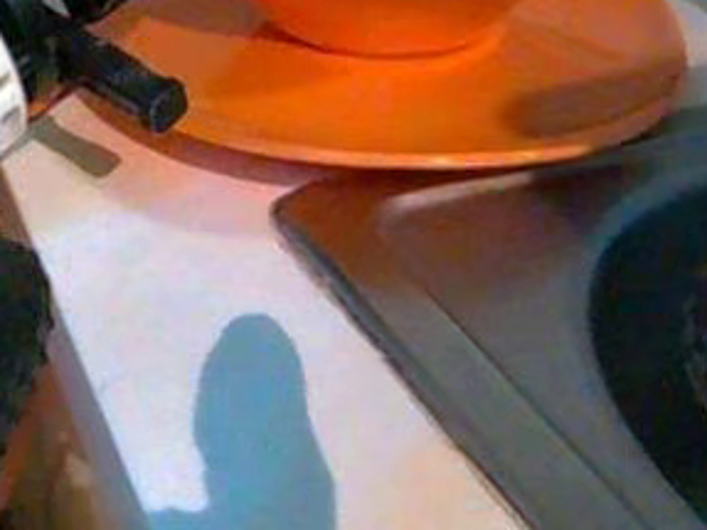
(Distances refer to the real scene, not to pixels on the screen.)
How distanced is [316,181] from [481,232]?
0.165 ft

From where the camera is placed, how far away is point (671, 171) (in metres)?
0.317

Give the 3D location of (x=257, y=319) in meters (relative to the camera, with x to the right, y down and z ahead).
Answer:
(-0.023, 0.013, 0.239)

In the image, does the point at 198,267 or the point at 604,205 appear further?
the point at 604,205

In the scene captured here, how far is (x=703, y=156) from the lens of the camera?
326 mm

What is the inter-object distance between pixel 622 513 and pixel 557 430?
24 millimetres

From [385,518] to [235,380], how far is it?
0.160 ft

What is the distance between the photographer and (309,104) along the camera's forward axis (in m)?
0.319

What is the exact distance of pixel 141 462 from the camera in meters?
0.202

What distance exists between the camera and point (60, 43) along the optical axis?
0.228m

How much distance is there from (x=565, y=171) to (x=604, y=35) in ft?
0.272

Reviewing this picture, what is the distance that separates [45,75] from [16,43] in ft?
0.040

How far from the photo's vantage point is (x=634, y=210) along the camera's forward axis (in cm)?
29.9

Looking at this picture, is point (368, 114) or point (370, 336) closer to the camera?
point (370, 336)

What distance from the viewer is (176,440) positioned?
207mm

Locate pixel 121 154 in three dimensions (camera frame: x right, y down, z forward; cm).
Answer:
(-7.1, -3.4, 30.1)

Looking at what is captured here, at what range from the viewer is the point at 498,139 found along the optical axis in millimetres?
296

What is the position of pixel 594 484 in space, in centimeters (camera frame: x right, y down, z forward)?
(4.8, 4.3, 20.2)

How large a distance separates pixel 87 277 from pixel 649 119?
0.170 m

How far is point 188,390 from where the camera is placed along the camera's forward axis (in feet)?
0.718

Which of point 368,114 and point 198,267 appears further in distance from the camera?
point 368,114
